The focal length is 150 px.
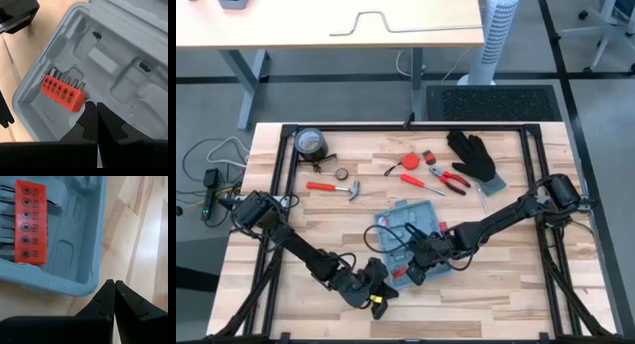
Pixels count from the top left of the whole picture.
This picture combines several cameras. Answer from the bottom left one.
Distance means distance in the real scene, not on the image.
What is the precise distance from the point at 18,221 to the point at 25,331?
80 mm

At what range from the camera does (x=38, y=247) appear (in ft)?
0.331

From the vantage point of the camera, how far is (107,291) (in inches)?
3.20

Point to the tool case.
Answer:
(73,246)

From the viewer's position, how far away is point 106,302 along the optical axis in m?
0.068

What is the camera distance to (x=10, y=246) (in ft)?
0.337

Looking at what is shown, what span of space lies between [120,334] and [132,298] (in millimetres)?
25

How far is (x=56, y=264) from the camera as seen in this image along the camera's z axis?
0.115 metres

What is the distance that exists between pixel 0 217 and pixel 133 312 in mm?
101

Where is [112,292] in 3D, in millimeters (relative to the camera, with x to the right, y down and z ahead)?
(15, 17, 81)

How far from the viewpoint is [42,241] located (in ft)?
0.334

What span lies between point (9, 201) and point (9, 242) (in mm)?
30

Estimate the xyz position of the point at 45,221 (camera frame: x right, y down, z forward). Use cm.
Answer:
(-2.6, -2.6, 10.5)

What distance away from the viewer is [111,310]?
6.2 centimetres

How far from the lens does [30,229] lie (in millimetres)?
101
